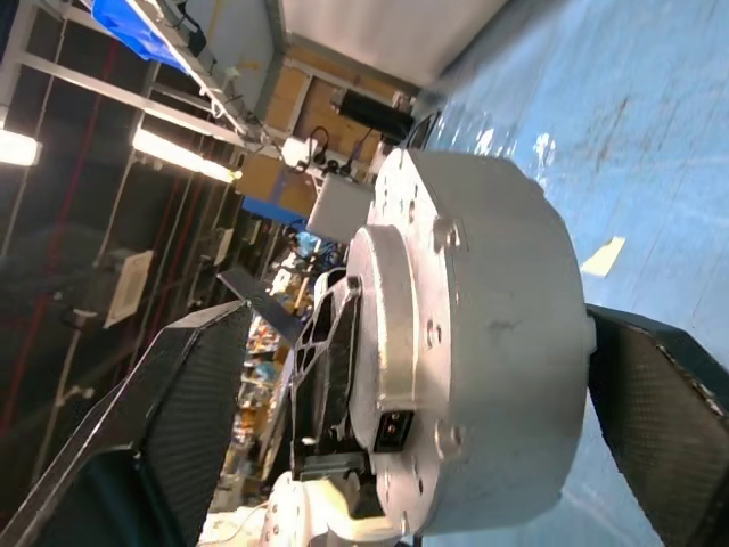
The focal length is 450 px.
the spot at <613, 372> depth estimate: 3.1 in.
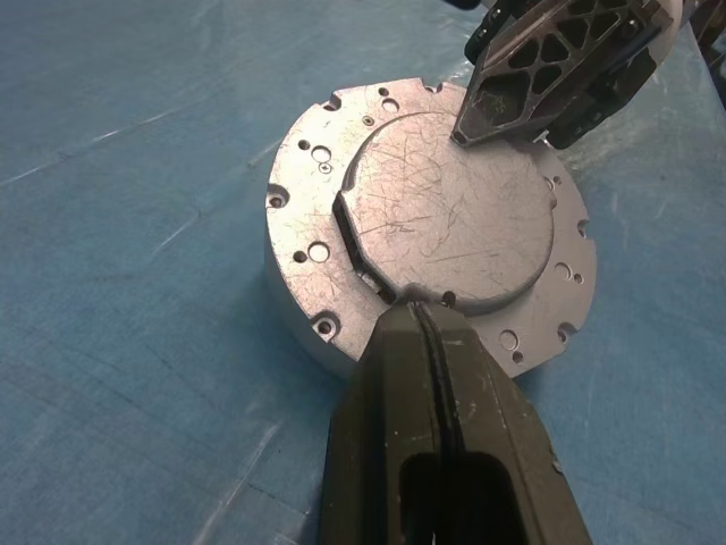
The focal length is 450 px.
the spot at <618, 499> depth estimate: 4.6 in.
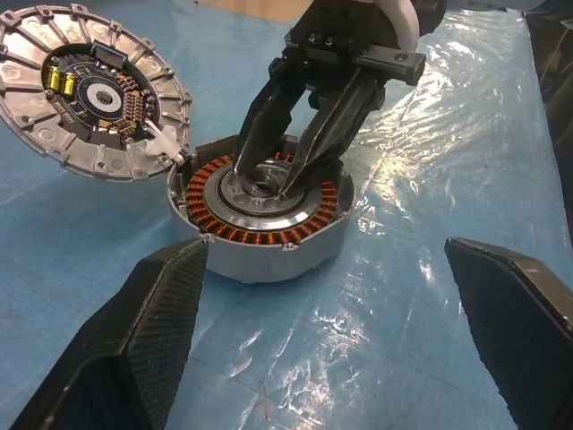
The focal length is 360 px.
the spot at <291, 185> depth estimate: 6.6 in.
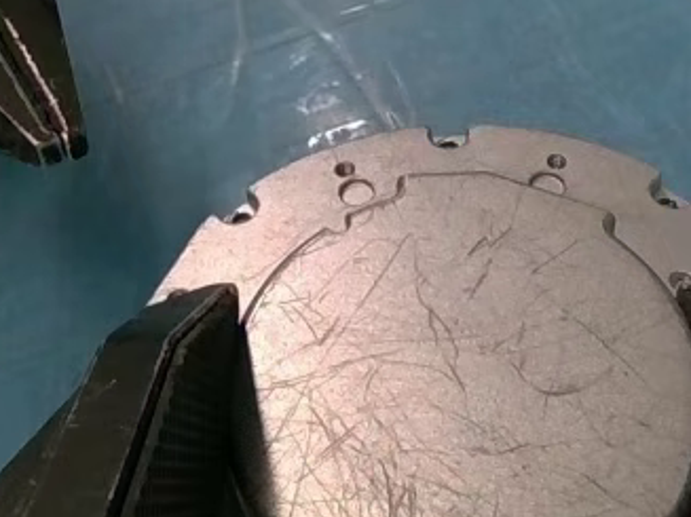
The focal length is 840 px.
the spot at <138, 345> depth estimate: 3.3 in.
